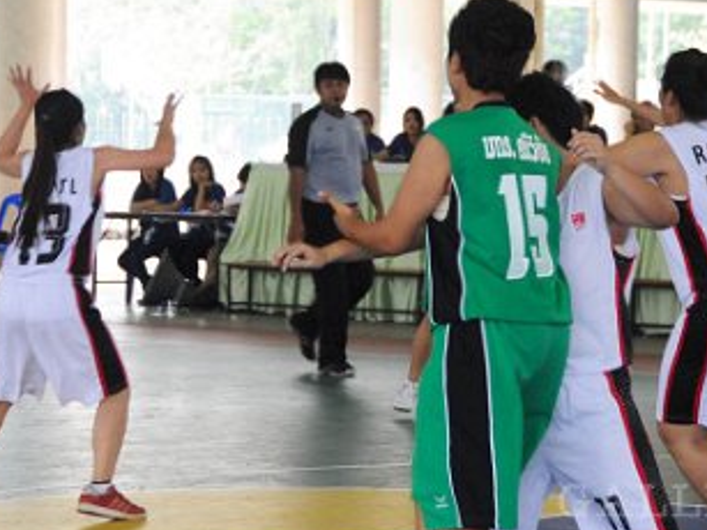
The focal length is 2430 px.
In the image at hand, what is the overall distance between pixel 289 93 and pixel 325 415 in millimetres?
66044

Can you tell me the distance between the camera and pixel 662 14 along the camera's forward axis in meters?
67.8

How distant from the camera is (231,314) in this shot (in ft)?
72.8

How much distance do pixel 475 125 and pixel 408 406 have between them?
292 inches

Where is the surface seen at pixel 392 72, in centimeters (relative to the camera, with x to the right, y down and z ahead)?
(60, -294, 3718)

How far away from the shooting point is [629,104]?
853cm

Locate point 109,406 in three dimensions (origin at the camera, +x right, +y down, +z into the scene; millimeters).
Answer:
(-976, 566, 9773)

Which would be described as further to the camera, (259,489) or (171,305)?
(171,305)

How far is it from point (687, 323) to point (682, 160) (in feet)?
1.92

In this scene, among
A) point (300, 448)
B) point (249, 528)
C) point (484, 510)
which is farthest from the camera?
point (300, 448)

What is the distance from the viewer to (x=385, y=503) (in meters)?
10.3

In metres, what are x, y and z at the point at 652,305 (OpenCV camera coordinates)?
(2.49, 0.34, 20.17)

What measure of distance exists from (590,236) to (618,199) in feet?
0.43

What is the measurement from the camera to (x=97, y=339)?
9793 mm

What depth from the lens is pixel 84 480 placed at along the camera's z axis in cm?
1104

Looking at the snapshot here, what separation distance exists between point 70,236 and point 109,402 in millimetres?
685

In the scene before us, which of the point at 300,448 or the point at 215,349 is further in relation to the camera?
the point at 215,349

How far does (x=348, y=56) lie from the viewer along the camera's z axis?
130 ft

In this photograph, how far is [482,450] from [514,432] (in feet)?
0.36

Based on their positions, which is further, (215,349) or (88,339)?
(215,349)

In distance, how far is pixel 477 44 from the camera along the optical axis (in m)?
6.58

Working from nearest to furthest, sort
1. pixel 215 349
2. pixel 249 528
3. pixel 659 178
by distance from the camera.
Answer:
pixel 659 178
pixel 249 528
pixel 215 349

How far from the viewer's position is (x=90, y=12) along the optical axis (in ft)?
257
